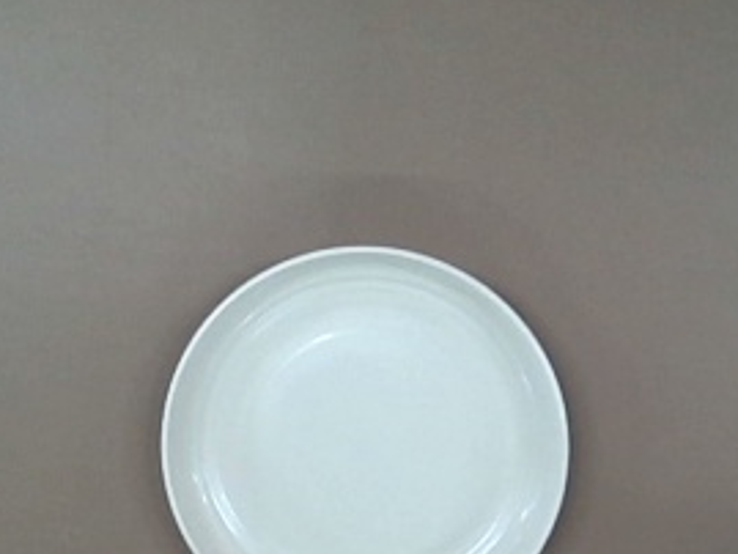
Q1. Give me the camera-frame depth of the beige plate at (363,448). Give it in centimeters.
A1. 53.0 centimeters

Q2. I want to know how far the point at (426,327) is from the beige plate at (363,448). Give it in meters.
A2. 0.068 meters

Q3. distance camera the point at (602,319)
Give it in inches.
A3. 20.8 inches

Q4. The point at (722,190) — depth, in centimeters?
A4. 52.4 centimeters

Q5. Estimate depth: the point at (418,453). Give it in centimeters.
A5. 52.8 centimeters

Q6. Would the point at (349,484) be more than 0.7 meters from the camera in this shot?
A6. No

